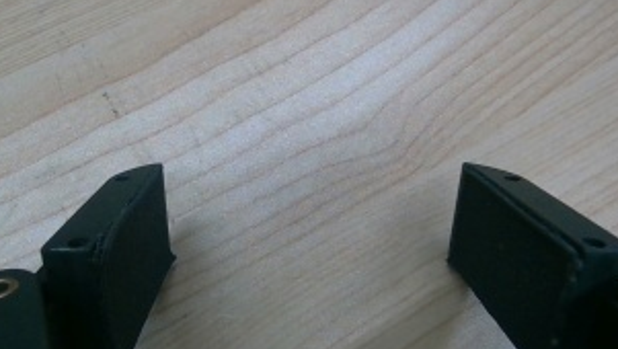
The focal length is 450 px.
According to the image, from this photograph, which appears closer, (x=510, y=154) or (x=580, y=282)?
(x=580, y=282)

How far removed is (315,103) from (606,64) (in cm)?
8.6

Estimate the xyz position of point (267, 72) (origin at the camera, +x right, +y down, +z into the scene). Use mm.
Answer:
(-12, -29, 127)

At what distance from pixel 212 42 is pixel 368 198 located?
65 millimetres

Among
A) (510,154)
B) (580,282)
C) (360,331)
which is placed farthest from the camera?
(510,154)

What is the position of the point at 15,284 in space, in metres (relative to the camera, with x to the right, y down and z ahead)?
(-0.042, 0.016, 0.060)

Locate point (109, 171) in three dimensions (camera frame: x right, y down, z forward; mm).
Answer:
(-51, -1, 111)

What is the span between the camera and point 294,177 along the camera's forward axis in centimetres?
11.4

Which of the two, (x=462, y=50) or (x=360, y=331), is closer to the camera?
(x=360, y=331)

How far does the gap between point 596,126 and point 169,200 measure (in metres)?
0.116

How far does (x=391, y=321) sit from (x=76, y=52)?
0.113 metres

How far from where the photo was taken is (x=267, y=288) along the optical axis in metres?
0.102

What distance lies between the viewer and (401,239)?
0.109 meters

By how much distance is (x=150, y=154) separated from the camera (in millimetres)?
114

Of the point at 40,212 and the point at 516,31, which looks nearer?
the point at 40,212

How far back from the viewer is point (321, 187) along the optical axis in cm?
11.3

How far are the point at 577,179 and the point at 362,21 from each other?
0.241 ft

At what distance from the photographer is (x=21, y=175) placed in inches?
4.28

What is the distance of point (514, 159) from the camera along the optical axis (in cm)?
12.1

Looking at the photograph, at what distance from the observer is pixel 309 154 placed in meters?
0.117

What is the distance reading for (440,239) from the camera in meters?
0.110

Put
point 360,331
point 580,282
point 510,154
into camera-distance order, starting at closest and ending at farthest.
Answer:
point 580,282 → point 360,331 → point 510,154
